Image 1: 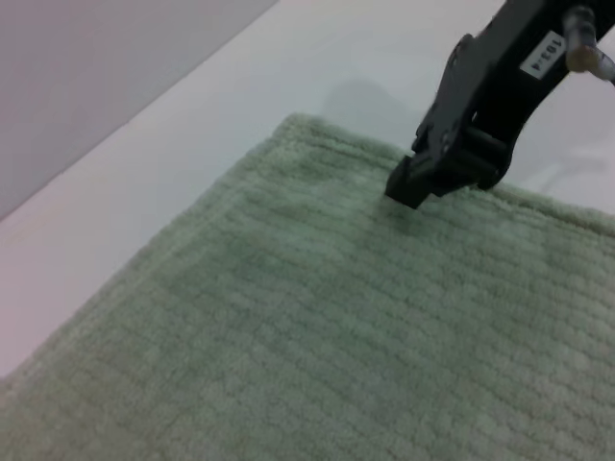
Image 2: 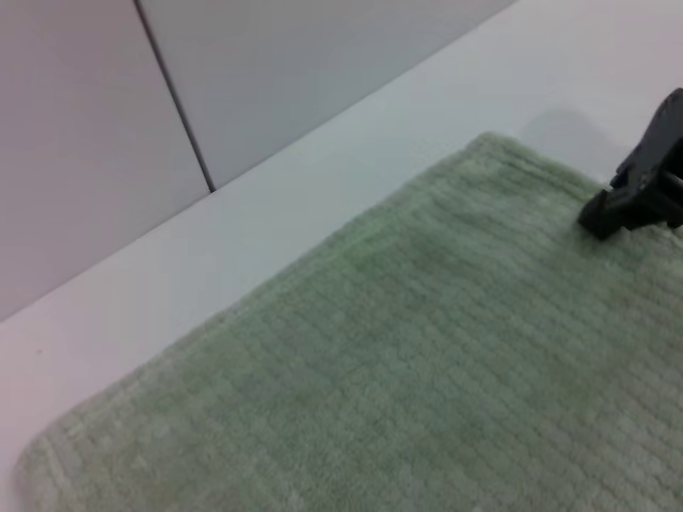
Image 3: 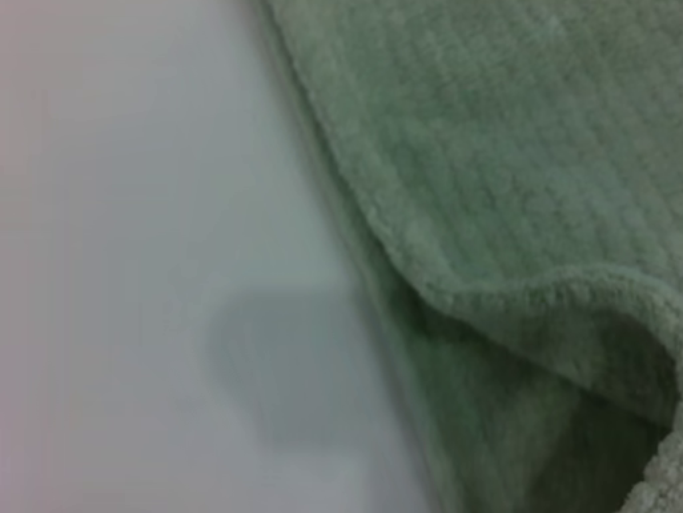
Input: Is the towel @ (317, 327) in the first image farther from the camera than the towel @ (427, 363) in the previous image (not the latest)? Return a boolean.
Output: False
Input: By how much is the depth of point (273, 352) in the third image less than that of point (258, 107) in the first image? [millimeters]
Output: 132 mm.
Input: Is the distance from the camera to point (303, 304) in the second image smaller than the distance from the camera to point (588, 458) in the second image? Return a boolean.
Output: False
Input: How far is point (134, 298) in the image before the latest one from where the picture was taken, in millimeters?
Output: 403 mm.
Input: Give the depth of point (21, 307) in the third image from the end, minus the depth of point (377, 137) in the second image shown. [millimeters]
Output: -157 mm.
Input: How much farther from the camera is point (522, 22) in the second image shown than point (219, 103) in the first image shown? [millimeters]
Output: 134 mm.
